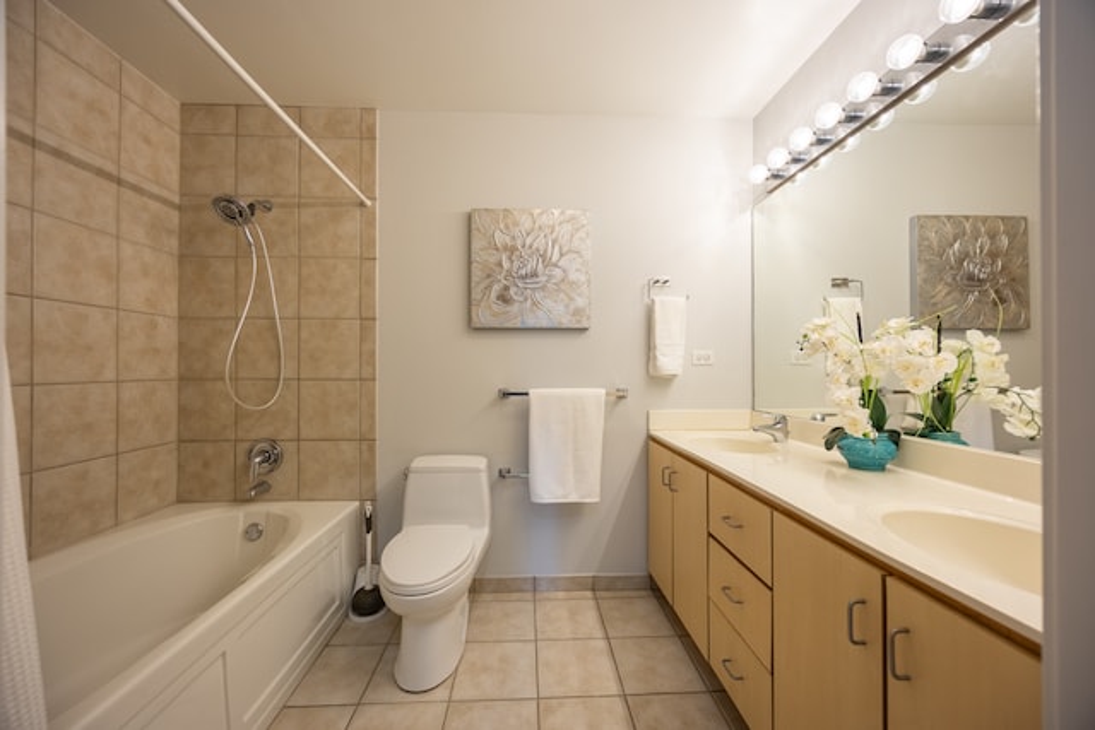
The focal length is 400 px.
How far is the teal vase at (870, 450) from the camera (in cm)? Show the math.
Endpoints: (835, 449), (897, 446)
True size ≈ 18.1 cm
Size in the image = √((897 − 835)² + (449 − 446)²) = 62 px
Depth = focal length × true size / size in the image = 400 × 18.1 / 62 = 116.8 cm
